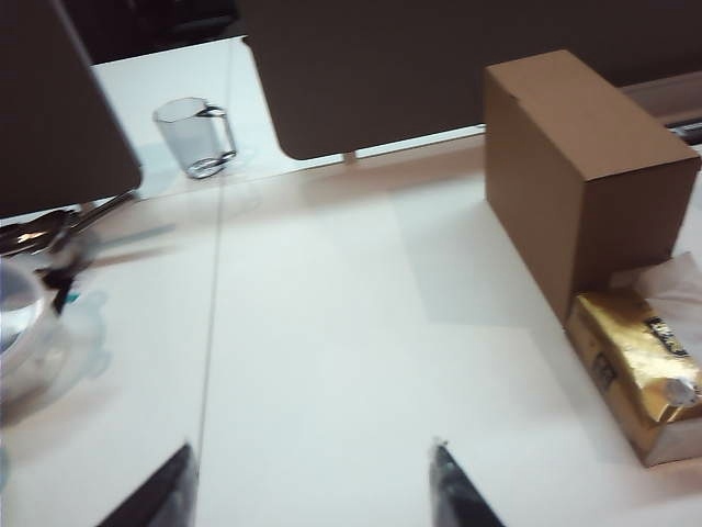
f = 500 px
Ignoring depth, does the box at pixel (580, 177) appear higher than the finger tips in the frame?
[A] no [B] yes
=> B
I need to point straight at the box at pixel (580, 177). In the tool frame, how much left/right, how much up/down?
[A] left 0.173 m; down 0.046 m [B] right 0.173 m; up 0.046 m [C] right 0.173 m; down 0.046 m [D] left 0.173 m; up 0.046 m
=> C
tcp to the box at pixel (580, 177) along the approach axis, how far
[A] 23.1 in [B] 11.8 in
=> B
